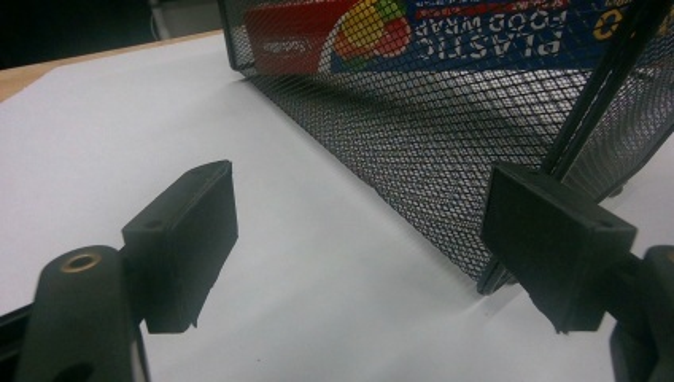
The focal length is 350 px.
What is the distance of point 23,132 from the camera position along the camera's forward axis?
0.904 ft

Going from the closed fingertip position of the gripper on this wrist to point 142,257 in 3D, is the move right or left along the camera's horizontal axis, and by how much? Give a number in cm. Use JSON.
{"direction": "left", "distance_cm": 4.5}

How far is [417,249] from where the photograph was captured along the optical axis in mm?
198

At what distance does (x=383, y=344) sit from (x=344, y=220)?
7.9 cm

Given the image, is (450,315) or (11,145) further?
(11,145)

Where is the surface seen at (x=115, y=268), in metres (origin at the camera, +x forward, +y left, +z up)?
(0.066, 0.043, -0.015)

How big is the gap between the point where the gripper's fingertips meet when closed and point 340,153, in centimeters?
14.2

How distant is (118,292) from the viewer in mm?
60

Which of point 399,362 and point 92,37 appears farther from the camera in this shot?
point 92,37

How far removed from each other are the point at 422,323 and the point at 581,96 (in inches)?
4.59

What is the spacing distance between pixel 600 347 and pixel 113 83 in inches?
16.95

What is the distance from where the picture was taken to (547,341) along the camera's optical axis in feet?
0.52

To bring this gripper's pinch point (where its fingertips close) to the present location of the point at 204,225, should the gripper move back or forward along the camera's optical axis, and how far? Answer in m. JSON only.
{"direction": "back", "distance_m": 0.023}

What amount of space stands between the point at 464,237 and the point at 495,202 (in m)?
0.08

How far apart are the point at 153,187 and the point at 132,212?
0.080 feet

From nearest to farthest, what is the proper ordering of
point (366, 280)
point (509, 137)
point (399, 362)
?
1. point (509, 137)
2. point (399, 362)
3. point (366, 280)

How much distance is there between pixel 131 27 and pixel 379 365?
200.7cm

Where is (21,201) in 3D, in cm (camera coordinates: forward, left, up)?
(21.9, 20.2, -0.6)

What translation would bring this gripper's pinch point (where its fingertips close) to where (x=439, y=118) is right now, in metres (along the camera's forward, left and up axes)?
(0.048, -0.042, 0.028)

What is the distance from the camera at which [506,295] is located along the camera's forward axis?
0.18 metres

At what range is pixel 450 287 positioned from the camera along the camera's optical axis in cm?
18.0

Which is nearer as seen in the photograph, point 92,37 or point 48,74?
point 48,74

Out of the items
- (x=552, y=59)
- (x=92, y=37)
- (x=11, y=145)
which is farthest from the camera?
(x=92, y=37)

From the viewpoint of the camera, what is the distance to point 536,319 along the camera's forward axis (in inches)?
6.59

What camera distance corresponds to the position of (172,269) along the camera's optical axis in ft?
0.24

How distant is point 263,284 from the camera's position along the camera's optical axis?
0.588 feet

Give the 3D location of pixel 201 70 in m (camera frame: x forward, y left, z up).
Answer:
(0.368, 0.146, 0.129)
